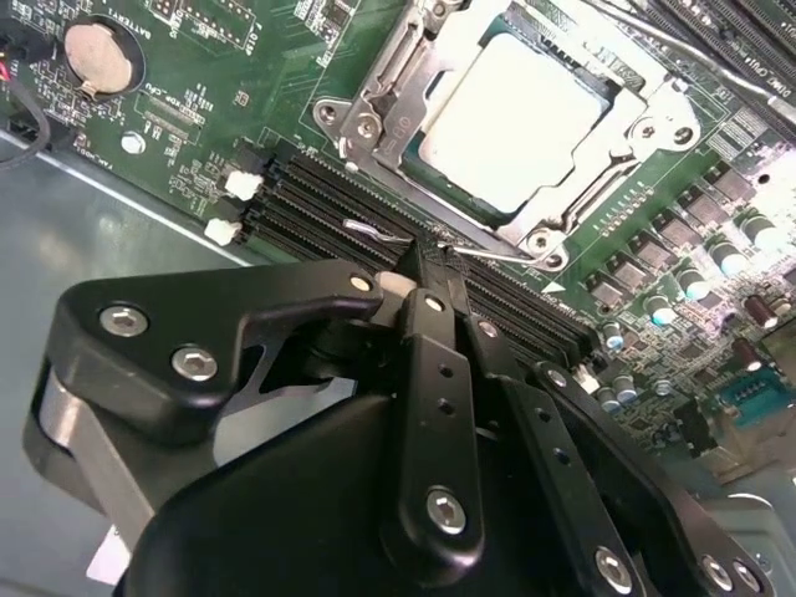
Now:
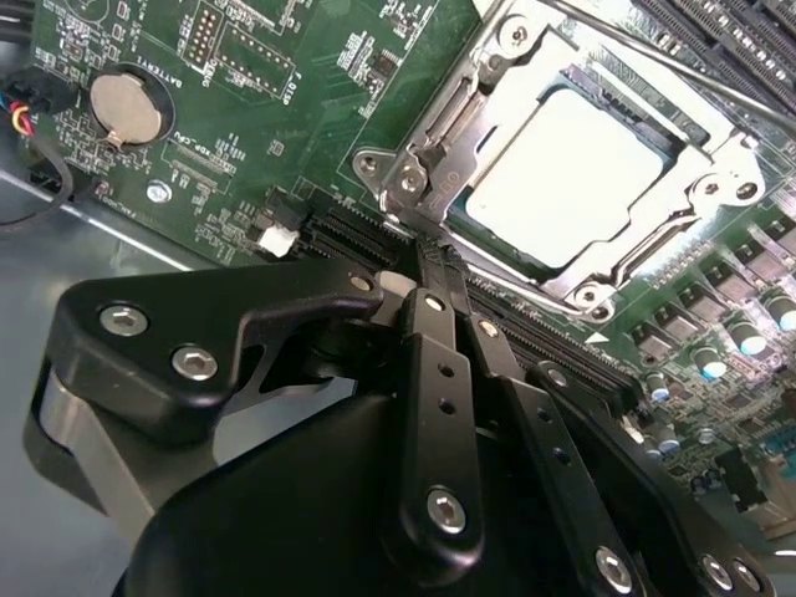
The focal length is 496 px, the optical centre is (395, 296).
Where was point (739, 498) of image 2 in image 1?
[693, 445]
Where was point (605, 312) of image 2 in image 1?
[559, 261]
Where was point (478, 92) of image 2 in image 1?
[423, 38]
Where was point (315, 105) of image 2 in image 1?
[276, 55]
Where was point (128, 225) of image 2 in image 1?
[105, 176]
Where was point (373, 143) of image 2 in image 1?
[331, 92]
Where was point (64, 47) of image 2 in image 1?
[39, 0]
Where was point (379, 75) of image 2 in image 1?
[334, 24]
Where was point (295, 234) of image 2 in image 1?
[259, 178]
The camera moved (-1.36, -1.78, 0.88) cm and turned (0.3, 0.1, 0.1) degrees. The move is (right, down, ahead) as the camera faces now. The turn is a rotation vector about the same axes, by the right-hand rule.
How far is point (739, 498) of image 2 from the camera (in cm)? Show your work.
Match in image 1: (693, 445)
Lens distortion: small
Without the rotation = (693, 445) rotated by (-0.3, -0.1, -0.1) degrees = (693, 447)
Parallax in y = 447 − 498 = -51 px
Pixels from centre = 447 − 296 = 151 px
Depth = (focal length × move down − pixels from centre × move ahead) ÷ parallax = (496 × (-1.78) − 151 × 0.88) ÷ (-51) = (-882.88 − 132.88) ÷ (-51) = -1015.76 ÷ (-51) = 19.9 cm
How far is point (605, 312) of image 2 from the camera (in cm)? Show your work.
Match in image 1: (559, 261)
Lens distortion: small
Without the rotation = (559, 261) rotated by (-0.3, -0.1, -0.1) degrees = (558, 263)
Parallax in y = 263 − 312 = -49 px
Pixels from centre = 263 − 296 = -33 px
Depth = (focal length × move down − pixels from centre × move ahead) ÷ parallax = (496 × (-1.78) − (-33) × 0.88) ÷ (-49) = (-882.88 − (-29.04)) ÷ (-49) = -853.84 ÷ (-49) = 17.4 cm
